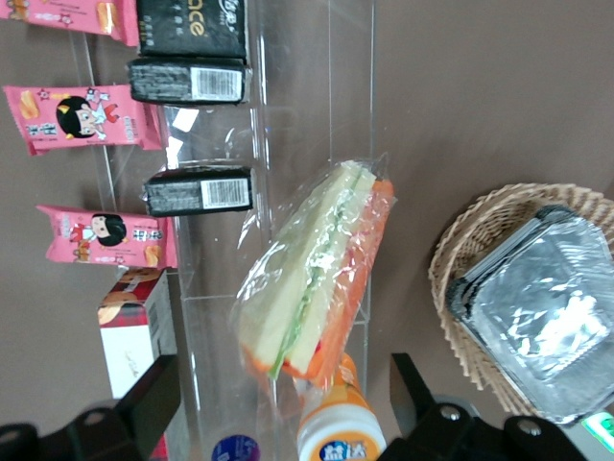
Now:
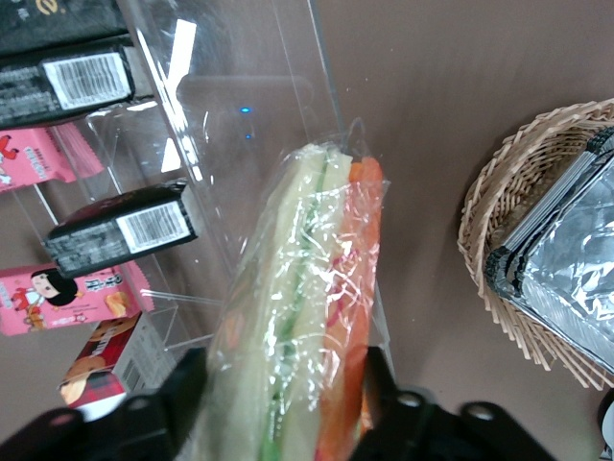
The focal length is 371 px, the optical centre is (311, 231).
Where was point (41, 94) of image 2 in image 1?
[182, 86]
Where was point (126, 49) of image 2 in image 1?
[246, 71]
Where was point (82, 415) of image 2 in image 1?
on the gripper
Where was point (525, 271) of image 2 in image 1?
[476, 299]
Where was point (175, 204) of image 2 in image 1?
[245, 180]
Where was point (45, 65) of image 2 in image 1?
[192, 68]
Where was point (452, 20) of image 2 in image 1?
[456, 101]
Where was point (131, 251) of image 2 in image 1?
[204, 206]
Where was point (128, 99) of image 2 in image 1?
[236, 102]
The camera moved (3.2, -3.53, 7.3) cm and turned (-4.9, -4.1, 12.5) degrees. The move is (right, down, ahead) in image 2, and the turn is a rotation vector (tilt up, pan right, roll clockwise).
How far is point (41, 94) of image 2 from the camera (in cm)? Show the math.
In image 1: (182, 86)
Lens distortion: small
With the camera's turn undone = (182, 86) rotated by (4.9, 4.1, -12.5) degrees = (175, 82)
Parallax in x = 175 - 41 = 134 px
Pixels from centre = 175 - 311 = -136 px
Depth = (focal length * move right - pixels from centre * move ahead) / parallax = (371 * 3.2 - (-136) * 7.3) / 134 = (1187.2 - (-992.8)) / 134 = 2180 / 134 = 16.3 cm
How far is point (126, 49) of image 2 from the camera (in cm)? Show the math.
In image 1: (246, 71)
Lens distortion: small
With the camera's turn undone = (246, 71) rotated by (4.9, 4.1, -12.5) degrees = (234, 50)
Parallax in x = 234 - 126 = 108 px
Pixels from centre = 234 - 311 = -77 px
Depth = (focal length * move right - pixels from centre * move ahead) / parallax = (371 * 3.2 - (-77) * 7.3) / 108 = (1187.2 - (-562.1)) / 108 = 1749.3 / 108 = 16.2 cm
